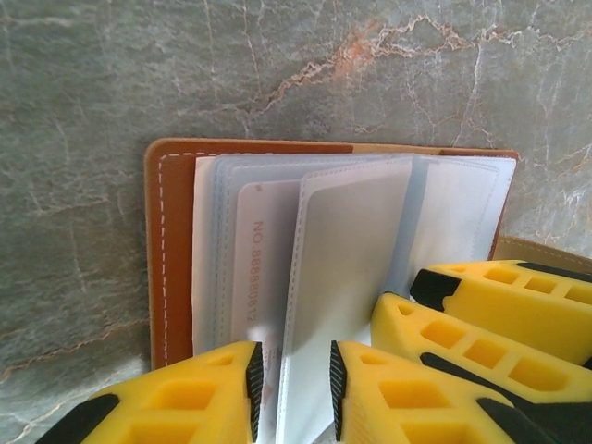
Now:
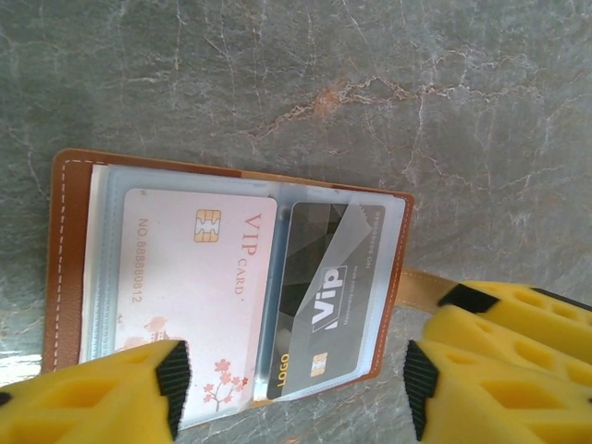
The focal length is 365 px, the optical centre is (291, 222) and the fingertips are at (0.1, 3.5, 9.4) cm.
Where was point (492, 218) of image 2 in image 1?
[544, 200]
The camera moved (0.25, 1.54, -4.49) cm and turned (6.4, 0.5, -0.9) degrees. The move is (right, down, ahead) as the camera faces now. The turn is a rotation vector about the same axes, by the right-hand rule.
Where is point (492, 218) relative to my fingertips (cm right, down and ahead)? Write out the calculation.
In image 1: (544, 200)
Lens distortion: small
Corrected for the turn = (544, 200) rotated by (-6.4, -0.5, 0.9) degrees = (539, 245)
Parallax in x = 539 - 492 = 47 px
Pixels from centre = 539 - 291 = 248 px
Depth = (focal length * move right - pixels from centre * move ahead) / parallax = (365 * 0.25 - 248 * (-4.49)) / 47 = (91.25 - (-1113.52)) / 47 = 1204.77 / 47 = 25.6 cm
Right of the camera ~ 14.3 cm
Down from the camera ~ -0.3 cm
From the fingertips = (right, down, depth) - fingertips = (14.3, -0.3, 25.6) - (0.1, 3.5, 9.4) = (14.2, -3.8, 16.2) cm
Between the fingers? no
